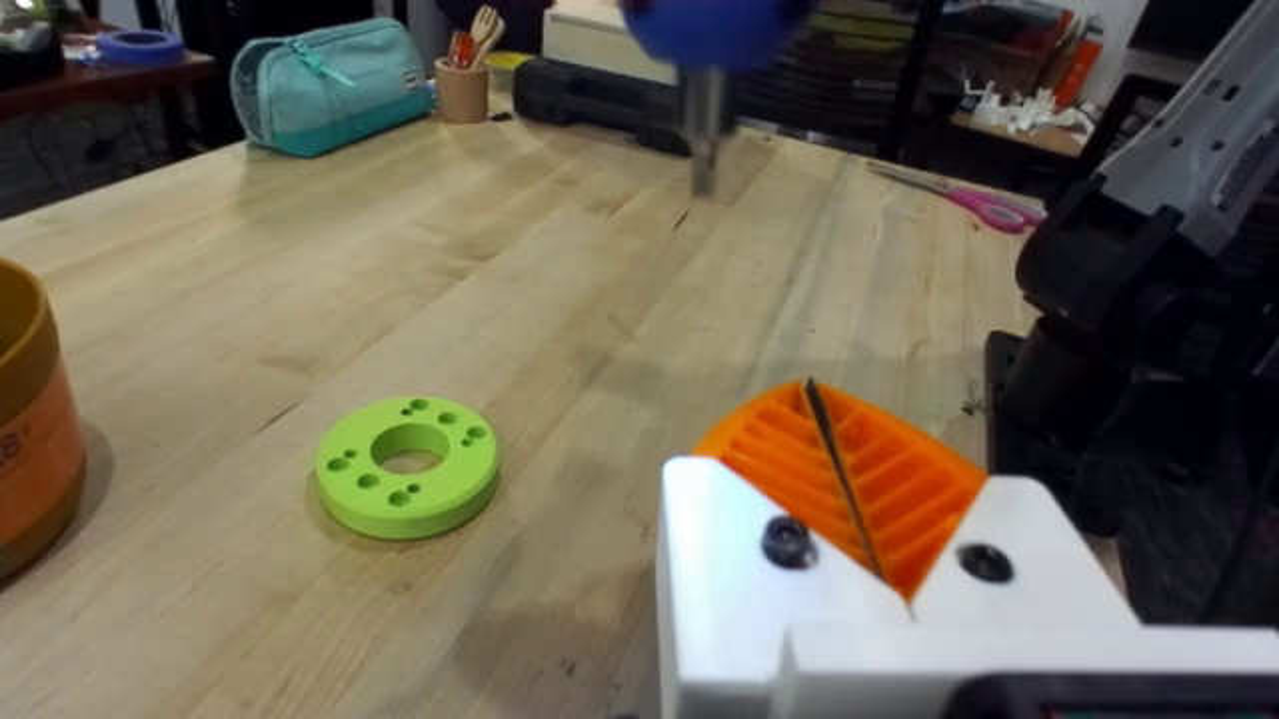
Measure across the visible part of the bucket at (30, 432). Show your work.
Real size ≈ 11.2 cm
Opposite edges: (43, 290), (43, 554)
Apparent size = 554 - 290 = 264 px
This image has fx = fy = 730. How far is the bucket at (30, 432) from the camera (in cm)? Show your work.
Distance from the camera = focal length · real size / apparent size = 730 · 11.2 / 264 = 31.0 cm
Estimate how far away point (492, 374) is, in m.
0.453
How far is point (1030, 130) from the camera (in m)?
1.948
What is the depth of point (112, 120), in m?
2.506
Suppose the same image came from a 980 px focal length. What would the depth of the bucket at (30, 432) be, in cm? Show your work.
Distance from the camera = focal length · real size / apparent size = 980 · 11.2 / 264 = 41.6 cm
